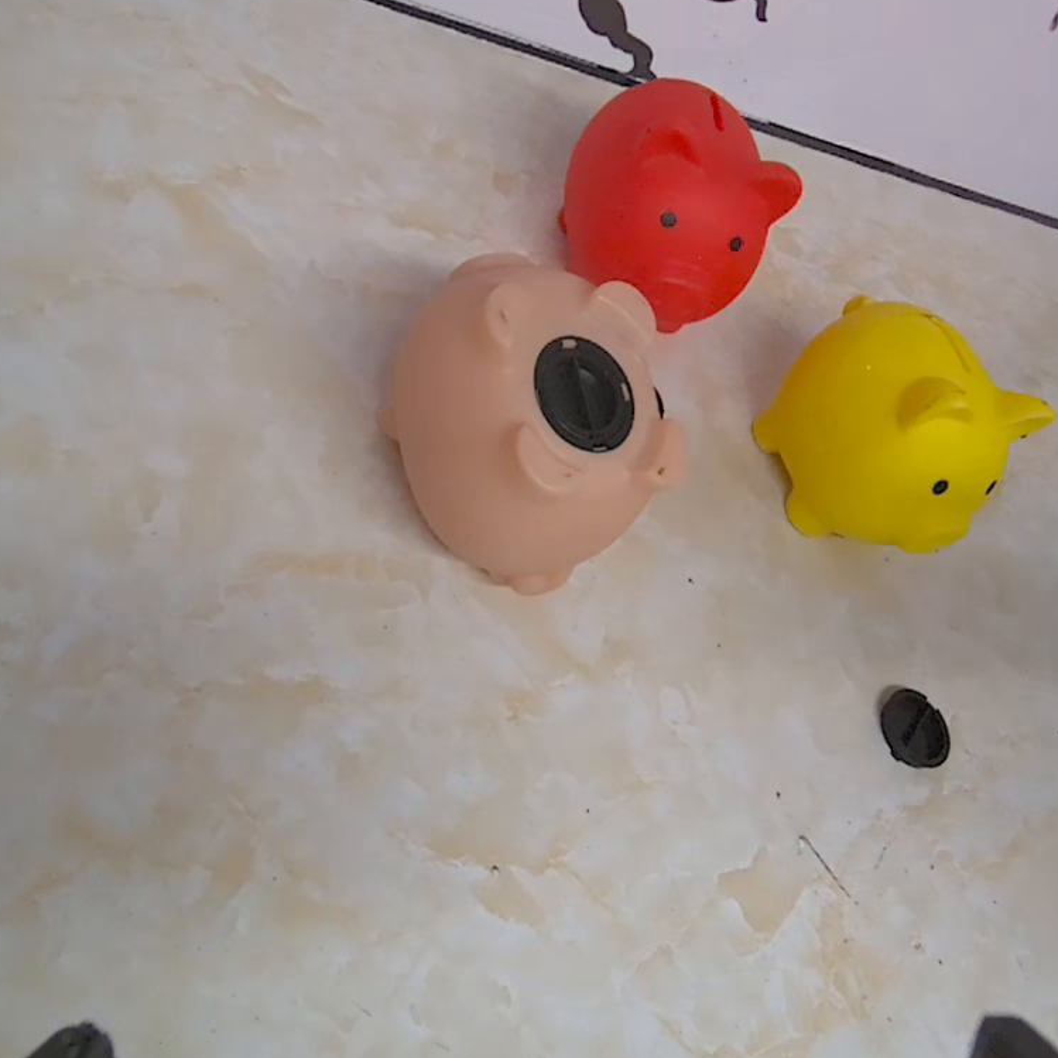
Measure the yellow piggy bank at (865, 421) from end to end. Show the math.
Actual size: about 10.8 cm
Opposite edges: (794, 365), (977, 509)
Size in pixels = sqrt((977 - 794)^2 + (509 - 365)^2) = 233 px
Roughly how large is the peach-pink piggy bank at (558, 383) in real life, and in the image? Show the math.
Actual size: about 11.2 cm
Opposite edges: (420, 510), (645, 304)
Size in pixels = sqrt((645 - 420)^2 + (510 - 304)^2) = 305 px
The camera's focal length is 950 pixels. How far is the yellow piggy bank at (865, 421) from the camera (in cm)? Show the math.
Distance = focal length * actual size / size in pixels = 950 * 10.8 / 233 = 44.0 cm
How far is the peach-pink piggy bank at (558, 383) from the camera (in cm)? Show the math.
Distance = focal length * actual size / size in pixels = 950 * 11.2 / 305 = 34.9 cm
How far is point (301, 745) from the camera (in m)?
0.346
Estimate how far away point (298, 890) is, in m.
0.323
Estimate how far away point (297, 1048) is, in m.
0.302
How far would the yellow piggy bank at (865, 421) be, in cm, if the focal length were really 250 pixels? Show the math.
Distance = focal length * actual size / size in pixels = 250 * 10.8 / 233 = 11.6 cm
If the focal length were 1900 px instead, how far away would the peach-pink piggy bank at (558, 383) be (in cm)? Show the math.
Distance = focal length * actual size / size in pixels = 1900 * 11.2 / 305 = 69.8 cm
